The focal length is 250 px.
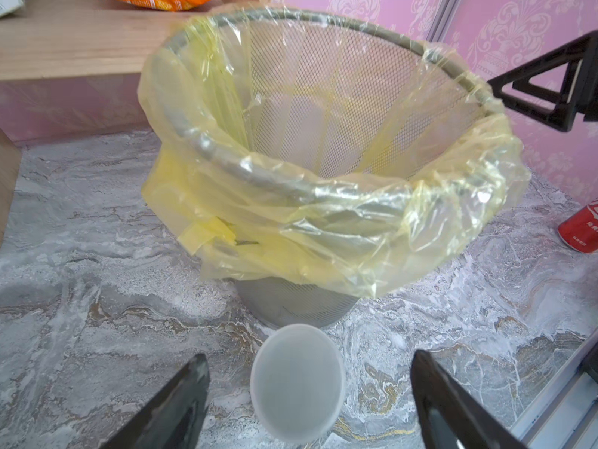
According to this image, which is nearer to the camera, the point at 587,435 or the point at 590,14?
the point at 587,435

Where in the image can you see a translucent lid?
(296, 383)

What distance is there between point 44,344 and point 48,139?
383mm

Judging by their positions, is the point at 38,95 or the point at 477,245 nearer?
the point at 477,245

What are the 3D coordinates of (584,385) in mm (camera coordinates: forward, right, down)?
(324, 388, 205)

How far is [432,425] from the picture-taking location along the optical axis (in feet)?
0.263

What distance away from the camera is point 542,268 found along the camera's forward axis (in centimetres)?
42.9

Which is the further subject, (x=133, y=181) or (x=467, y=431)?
(x=133, y=181)

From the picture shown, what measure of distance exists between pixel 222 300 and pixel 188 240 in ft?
0.722

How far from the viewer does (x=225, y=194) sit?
12.8cm

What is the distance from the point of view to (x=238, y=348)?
1.033 ft

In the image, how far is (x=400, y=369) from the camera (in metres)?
0.316

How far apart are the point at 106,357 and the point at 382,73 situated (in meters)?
0.420

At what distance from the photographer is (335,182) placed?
0.103 metres

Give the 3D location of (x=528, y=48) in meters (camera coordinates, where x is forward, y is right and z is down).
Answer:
(0.585, 0.567, -0.407)

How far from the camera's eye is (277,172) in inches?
4.10

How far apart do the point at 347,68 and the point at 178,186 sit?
211mm

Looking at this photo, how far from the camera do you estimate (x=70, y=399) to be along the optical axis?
0.275 meters
